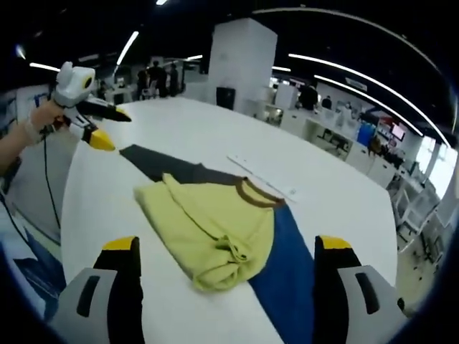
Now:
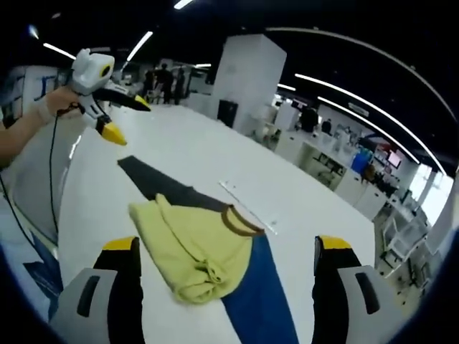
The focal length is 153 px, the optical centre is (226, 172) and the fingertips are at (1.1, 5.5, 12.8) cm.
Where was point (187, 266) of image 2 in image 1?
[205, 246]
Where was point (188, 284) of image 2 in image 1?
[208, 268]
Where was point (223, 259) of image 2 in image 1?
[245, 234]
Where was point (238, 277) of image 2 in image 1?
[264, 254]
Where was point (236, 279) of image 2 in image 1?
[262, 257]
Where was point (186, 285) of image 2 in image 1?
[206, 269]
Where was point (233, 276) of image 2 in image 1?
[259, 253]
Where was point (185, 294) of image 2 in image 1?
[205, 280]
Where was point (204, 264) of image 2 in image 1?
[225, 241]
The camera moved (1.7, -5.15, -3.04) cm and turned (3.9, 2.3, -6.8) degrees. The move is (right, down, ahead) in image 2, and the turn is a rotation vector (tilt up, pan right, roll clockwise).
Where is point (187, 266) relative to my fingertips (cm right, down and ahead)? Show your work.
In image 1: (205, 246)
Lens distortion: too large to triangulate
Depth by eye ≈ 26.1 cm
Right of the camera ≈ -8.0 cm
Down from the camera ≈ 19.1 cm
From the fingertips = (right, down, depth) - fingertips = (-8.0, 19.1, 26.1) - (1.1, 5.5, 12.8) = (-9.1, 13.6, 13.3) cm
Would closing now pinch that exact spot? no
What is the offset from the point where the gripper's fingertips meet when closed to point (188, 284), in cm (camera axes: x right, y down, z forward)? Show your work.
In image 1: (208, 268)
Lens distortion: too large to triangulate
Depth by eye ≈ 21.3 cm
Right of the camera ≈ -7.0 cm
Down from the camera ≈ 20.3 cm
From the fingertips = (right, down, depth) - fingertips = (-7.0, 20.3, 21.3) - (1.1, 5.5, 12.8) = (-8.1, 14.8, 8.5) cm
Would closing now pinch that exact spot? no
